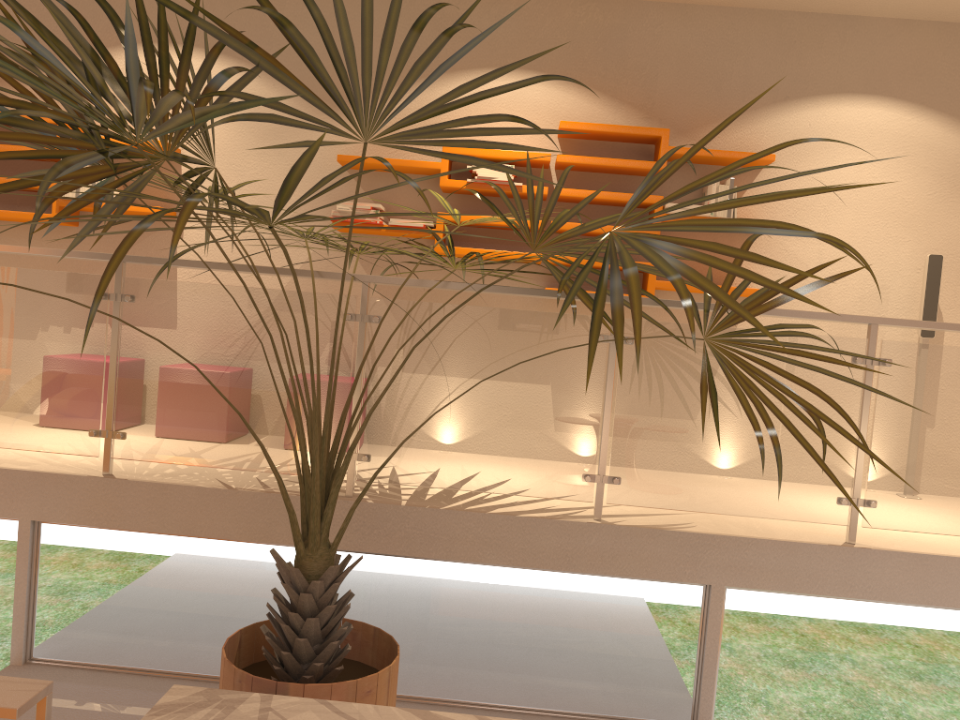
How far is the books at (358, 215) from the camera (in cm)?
455.7
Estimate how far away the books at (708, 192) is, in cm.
450.5
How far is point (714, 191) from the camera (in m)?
4.503
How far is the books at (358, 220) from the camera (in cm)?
456.2
